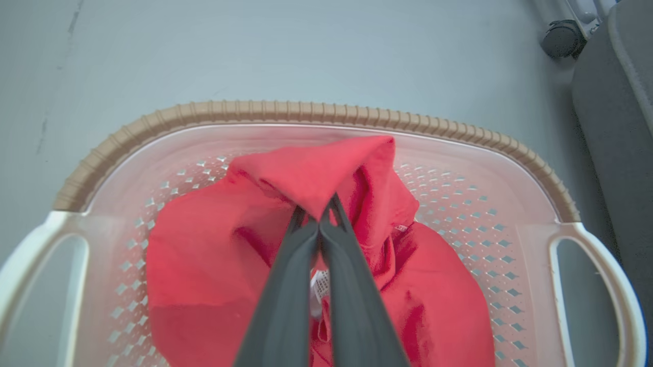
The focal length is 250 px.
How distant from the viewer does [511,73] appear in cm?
42.0

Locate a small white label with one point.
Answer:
(321, 285)

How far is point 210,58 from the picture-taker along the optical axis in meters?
0.311

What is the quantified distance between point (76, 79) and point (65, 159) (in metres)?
0.098

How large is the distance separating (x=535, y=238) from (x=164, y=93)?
1.246 ft

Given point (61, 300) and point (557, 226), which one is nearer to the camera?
point (557, 226)

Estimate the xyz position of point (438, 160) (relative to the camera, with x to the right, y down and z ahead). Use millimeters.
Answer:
(73, -10, 160)

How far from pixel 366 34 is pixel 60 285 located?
0.468 m

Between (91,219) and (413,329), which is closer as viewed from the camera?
(91,219)

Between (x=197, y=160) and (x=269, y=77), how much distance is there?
21.1 centimetres

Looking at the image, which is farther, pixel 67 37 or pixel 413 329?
pixel 67 37

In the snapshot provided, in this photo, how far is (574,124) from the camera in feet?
1.350

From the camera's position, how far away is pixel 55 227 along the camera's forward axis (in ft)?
0.335

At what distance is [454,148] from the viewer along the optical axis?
146 mm

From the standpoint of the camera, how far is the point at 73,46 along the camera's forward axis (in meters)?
0.280

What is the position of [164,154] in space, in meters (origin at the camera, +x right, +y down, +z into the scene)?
(-0.088, -0.012, 0.134)

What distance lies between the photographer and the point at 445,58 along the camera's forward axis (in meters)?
0.396

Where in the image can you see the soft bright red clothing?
[203,264]

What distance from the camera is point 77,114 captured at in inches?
10.33
